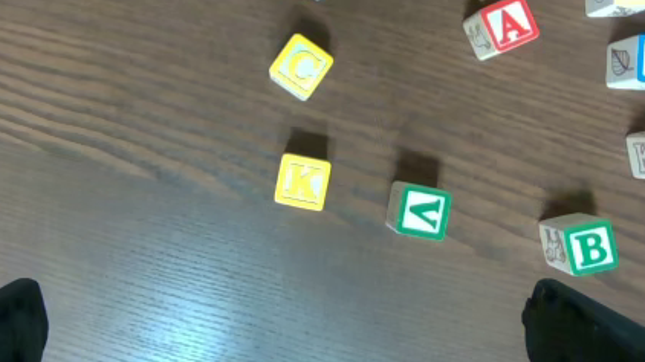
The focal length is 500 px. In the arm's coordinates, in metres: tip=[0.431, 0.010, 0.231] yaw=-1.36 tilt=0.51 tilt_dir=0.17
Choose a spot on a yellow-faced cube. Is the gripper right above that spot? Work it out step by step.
Yellow-faced cube: at (304, 171)
Going straight down, the gripper lands at: (270, 202)
Error right in the picture ~ 0.021 m
Error up in the picture ~ 0.021 m
Picture right, in the arm's axes = (cos(yaw), sin(yaw)) = (cos(-1.36), sin(-1.36)) = (0.209, -0.978)
Picture up, in the arm's axes = (-sin(yaw), cos(yaw)) = (0.978, 0.209)
Move = error right * picture right + error up * picture up = 0.021 * (0.209, -0.978) + 0.021 * (0.978, 0.209) = (0.025, -0.016) m
Goal = tip + move = (0.431, 0.010) + (0.025, -0.016) = (0.456, -0.006) m
Length of the move = sqrt(0.025**2 + (-0.016)**2) = 0.030 m
Lined up (within 0.02 m)? 0.030 >= 0.02, so no
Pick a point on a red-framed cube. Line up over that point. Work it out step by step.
Red-framed cube: at (502, 26)
Going straight down, the gripper lands at: (270, 202)
Error right in the picture ~ 0.142 m
Error up in the picture ~ 0.112 m
Picture right, in the arm's axes = (cos(yaw), sin(yaw)) = (cos(-1.36), sin(-1.36)) = (0.209, -0.978)
Picture up, in the arm's axes = (-sin(yaw), cos(yaw)) = (0.978, 0.209)
Move = error right * picture right + error up * picture up = 0.142 * (0.209, -0.978) + 0.112 * (0.978, 0.209) = (0.139, -0.115) m
Goal = tip + move = (0.431, 0.010) + (0.139, -0.115) = (0.570, -0.105) m
Length of the move = sqrt(0.139**2 + (-0.115)**2) = 0.180 m
Lined up before the move (within 0.02 m)? 0.180 >= 0.02, so no
